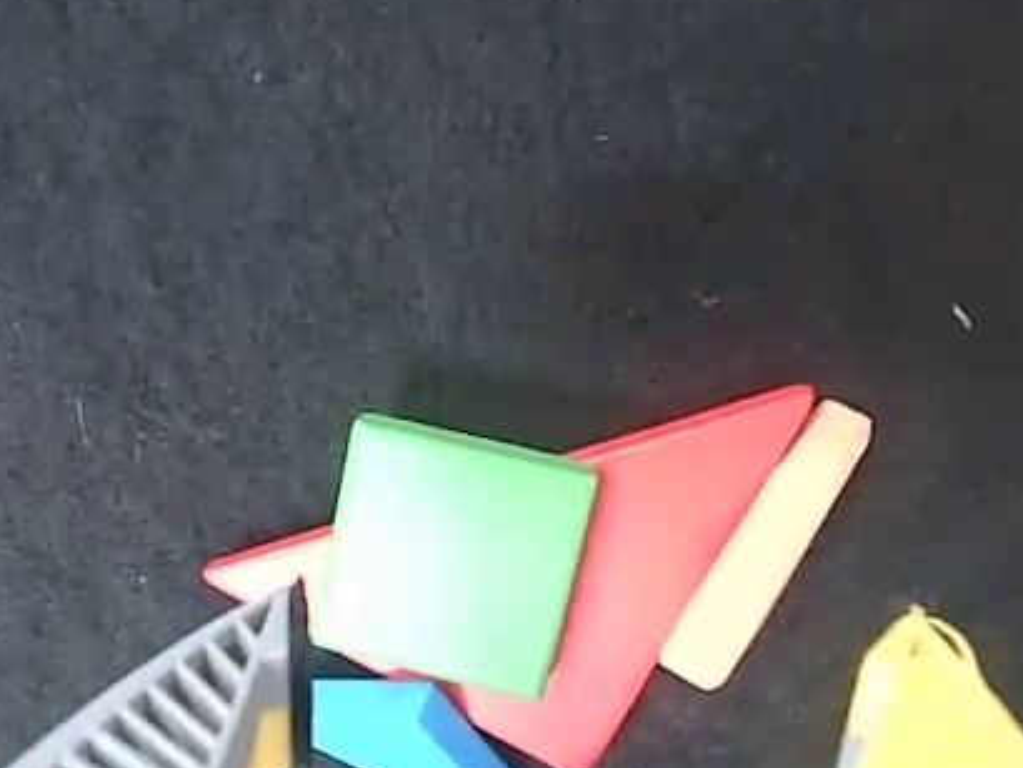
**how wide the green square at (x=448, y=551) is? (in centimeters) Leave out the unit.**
3.4

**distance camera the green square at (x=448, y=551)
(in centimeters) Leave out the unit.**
15.8

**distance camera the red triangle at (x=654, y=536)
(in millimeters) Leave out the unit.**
162

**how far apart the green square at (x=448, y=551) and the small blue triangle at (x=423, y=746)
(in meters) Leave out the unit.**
0.032

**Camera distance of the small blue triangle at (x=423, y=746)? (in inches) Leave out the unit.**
6.7

